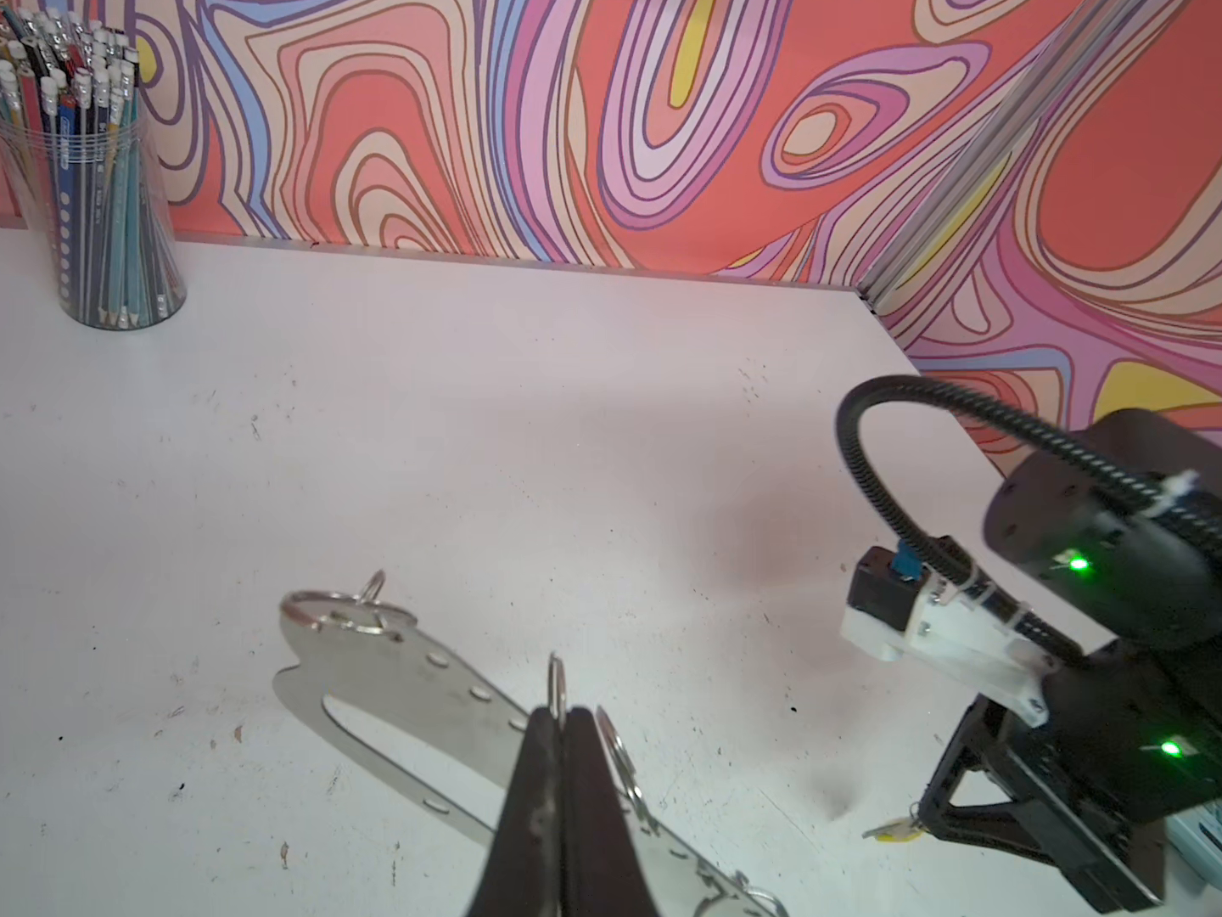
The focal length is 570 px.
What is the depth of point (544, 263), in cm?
69.8
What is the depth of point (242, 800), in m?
0.301
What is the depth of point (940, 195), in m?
0.801
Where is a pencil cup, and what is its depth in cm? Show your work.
Location: (86, 181)
Endpoints: (63, 119), (151, 324)
Span in the image = sqrt((151 - 63)^2 + (324 - 119)^2) = 223 px
Real span: about 15.0 cm
Depth = focal length * real span / span in the image = 570 * 15.0 / 223 = 38.3 cm
